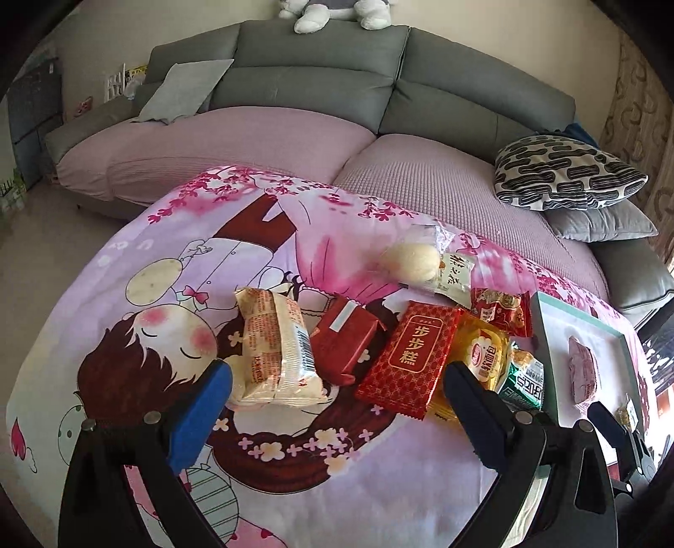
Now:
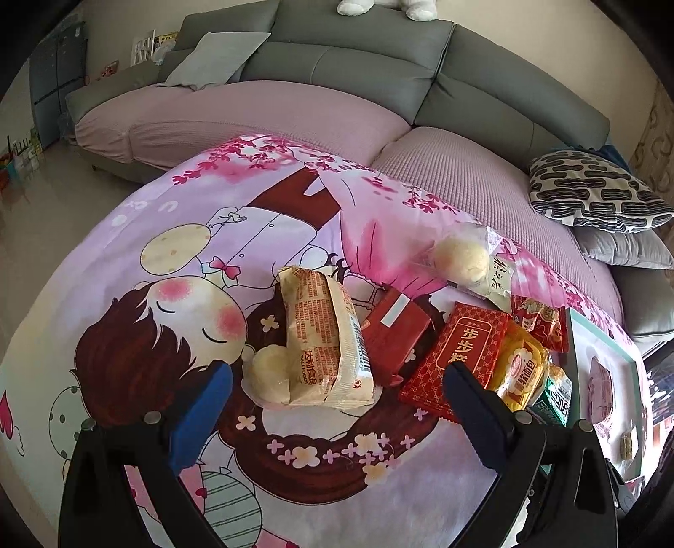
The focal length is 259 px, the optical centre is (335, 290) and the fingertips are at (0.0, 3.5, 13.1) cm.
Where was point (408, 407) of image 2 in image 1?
[365, 404]
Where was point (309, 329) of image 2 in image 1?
[258, 338]
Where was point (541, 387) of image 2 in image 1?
[504, 374]
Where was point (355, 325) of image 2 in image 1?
[300, 332]
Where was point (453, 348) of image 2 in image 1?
[405, 346]
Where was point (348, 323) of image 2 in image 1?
[291, 330]
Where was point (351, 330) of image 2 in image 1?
[294, 336]
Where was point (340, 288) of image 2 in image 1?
[286, 302]
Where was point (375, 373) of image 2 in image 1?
[325, 373]
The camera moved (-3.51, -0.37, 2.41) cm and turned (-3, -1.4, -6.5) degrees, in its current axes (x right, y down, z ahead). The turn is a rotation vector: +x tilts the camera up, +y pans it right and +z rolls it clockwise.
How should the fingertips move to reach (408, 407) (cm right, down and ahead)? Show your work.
Match in image 1: (365, 404)
Lens distortion: too large to triangulate
Depth by eye ≈ 17.0 cm
Right of the camera ≈ 5.3 cm
Down from the camera ≈ 8.6 cm
From the fingertips = (right, down, depth) - fingertips = (5.3, 8.6, 17.0) - (0.0, 3.5, 13.1) = (5.3, 5.1, 3.9) cm
Between the fingers? no
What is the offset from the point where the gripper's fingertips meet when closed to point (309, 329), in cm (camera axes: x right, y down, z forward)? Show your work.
Match in image 1: (258, 338)
Lens distortion: small
Without the rotation = (258, 338) rotated by (3, 1.4, 6.5) degrees = (261, 315)
Shift in x = 261 - 309 = -48 px
Pixels from centre = 261 - 335 = -74 px
Depth = (focal length · move right - pixels from centre · move ahead) / shift = (259 · (-3.51) - (-74) · 2.41) / (-48) = (-909.09 - (-178.34)) / (-48) = -730.75 / (-48) = 15.2 cm
Right of the camera = (x - centre x) · depth / focal length = (309 - 335) · 15.2 / 259 = -1.5 cm
Down from the camera = (y - centre y) · depth / focal length = (329 - 290) · 15.2 / 259 = 2.3 cm
From the fingertips = (right, down, depth) - fingertips = (-1.5, 2.3, 15.2) - (0.0, 3.5, 13.1) = (-1.5, -1.2, 2.1) cm
Between the fingers? no
